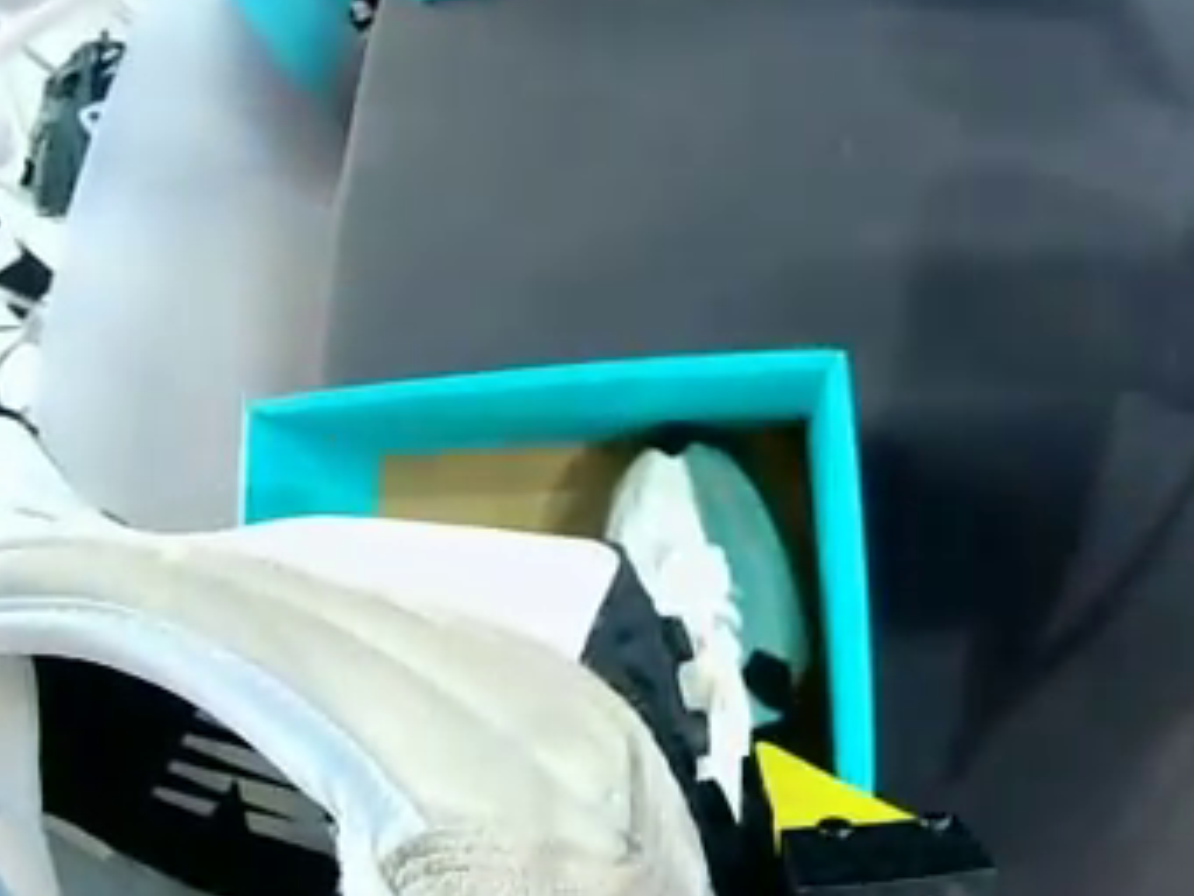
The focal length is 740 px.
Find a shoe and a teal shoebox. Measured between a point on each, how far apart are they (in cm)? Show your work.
Shoe: pixel (688, 519), depth ≈ 37.3 cm
Teal shoebox: pixel (547, 467), depth ≈ 45.4 cm
Offset across the image ≈ 9.1 cm
Depth offset = 45.4 − 37.3 = 8.1 cm
Straight-line distance = √(offset across the image² + depth offset²) = √(9.1² + 8.1²) = 12.2 cm
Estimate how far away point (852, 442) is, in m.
0.306
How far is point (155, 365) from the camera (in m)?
0.732
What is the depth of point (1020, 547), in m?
0.431
